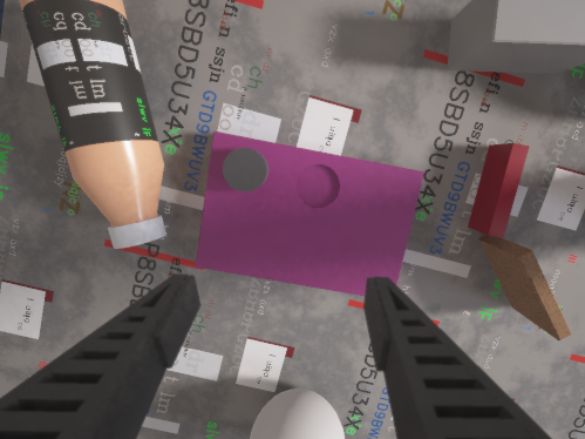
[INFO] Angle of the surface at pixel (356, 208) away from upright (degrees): 90
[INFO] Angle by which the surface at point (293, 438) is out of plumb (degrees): 37
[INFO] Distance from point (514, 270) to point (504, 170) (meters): 0.065
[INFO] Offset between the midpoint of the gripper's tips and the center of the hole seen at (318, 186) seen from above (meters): 0.031
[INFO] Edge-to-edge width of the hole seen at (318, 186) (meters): 0.029
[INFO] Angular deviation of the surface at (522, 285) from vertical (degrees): 0
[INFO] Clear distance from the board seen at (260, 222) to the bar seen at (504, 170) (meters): 0.047
